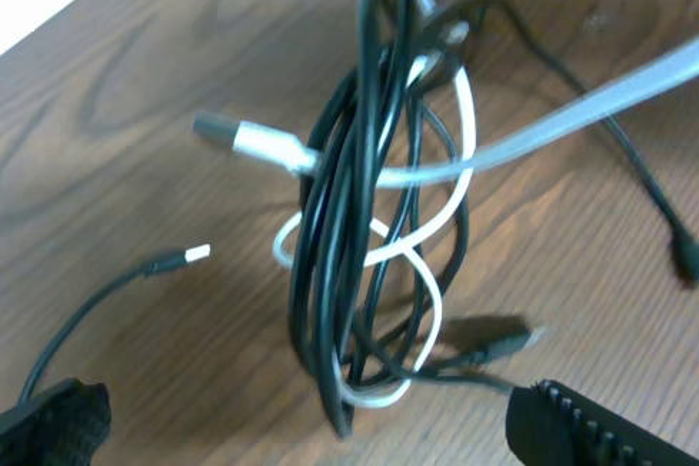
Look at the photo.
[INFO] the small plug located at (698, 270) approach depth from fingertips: 0.125 m.
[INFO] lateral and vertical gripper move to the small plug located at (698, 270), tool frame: Right 0.189 m, down 0.038 m.
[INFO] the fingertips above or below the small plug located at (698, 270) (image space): Below.
